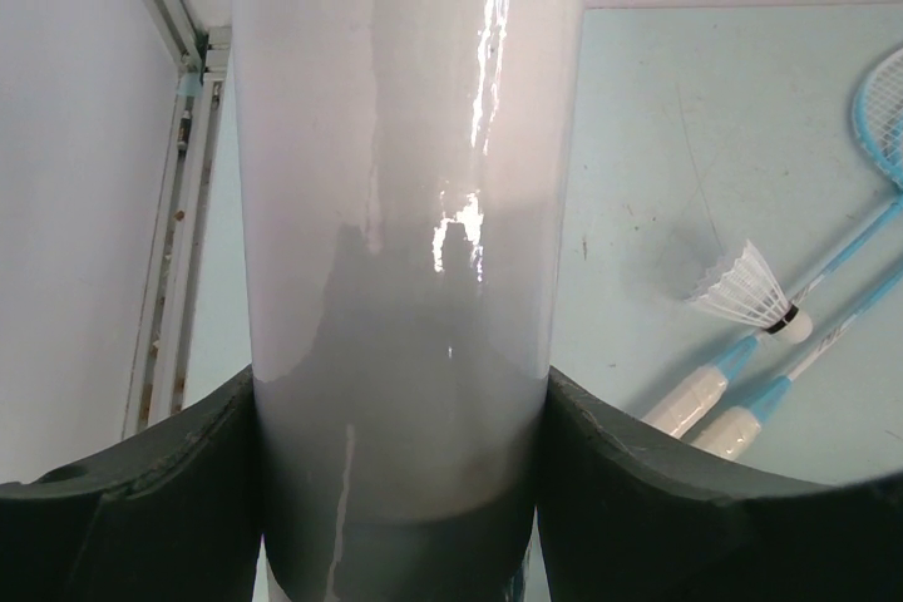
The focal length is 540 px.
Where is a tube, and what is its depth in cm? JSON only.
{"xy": [406, 94], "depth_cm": 7.7}
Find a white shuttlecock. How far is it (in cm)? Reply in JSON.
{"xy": [739, 295], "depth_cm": 38.3}
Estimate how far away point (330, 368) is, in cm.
9.0
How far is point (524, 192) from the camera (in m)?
0.087
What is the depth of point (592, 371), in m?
0.411
